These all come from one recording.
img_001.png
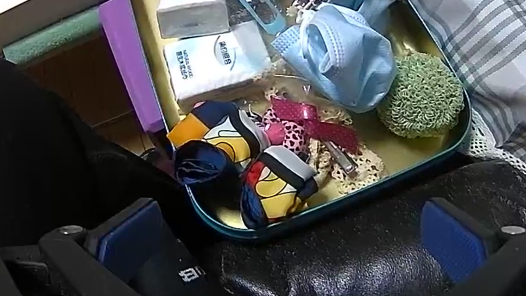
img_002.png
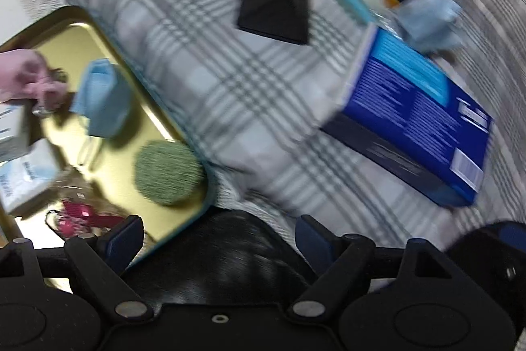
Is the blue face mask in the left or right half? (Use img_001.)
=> right
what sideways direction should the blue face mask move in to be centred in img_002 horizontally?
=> right
